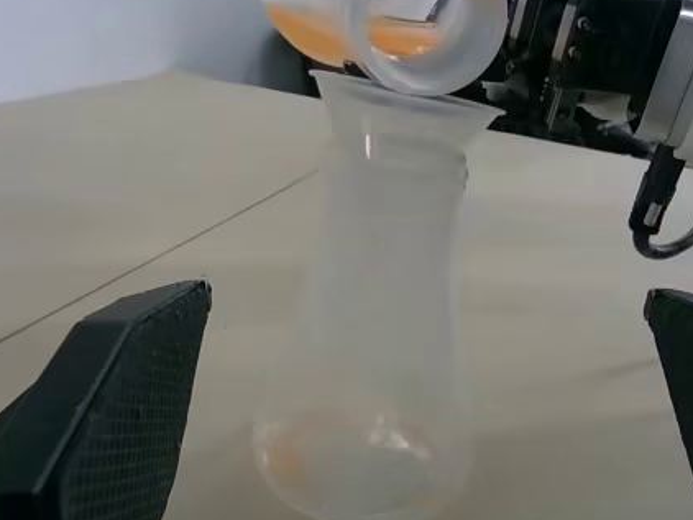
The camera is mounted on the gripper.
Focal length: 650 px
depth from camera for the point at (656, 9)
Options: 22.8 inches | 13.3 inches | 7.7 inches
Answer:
7.7 inches
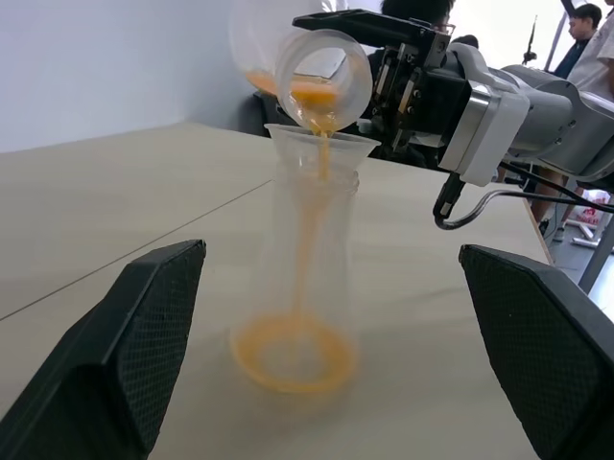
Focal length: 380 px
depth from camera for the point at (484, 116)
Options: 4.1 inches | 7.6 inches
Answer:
7.6 inches
